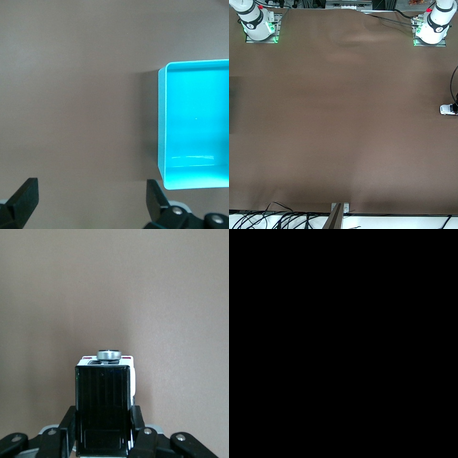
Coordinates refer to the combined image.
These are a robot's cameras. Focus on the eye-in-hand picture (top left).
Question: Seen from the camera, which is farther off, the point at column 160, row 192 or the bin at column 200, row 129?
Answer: The bin at column 200, row 129

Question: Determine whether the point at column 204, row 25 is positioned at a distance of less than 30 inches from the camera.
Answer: Yes

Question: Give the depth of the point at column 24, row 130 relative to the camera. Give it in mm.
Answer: 546 millimeters

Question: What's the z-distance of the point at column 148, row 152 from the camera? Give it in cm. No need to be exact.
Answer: 57 centimeters

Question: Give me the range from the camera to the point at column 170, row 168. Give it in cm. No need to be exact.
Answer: 58 centimeters

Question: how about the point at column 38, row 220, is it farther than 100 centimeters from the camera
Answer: No

